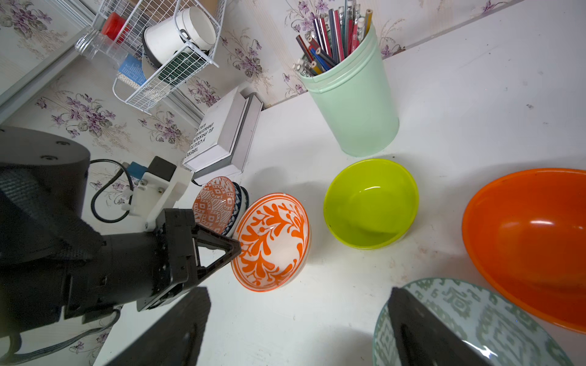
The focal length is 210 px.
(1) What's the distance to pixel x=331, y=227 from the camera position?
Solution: ~25.7 centimeters
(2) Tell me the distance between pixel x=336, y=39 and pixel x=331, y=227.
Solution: ~23.6 centimeters
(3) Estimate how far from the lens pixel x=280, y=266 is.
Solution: ~27.1 centimeters
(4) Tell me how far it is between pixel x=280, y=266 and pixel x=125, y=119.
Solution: ~67.9 centimeters
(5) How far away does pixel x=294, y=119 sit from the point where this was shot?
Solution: ~51.7 centimeters
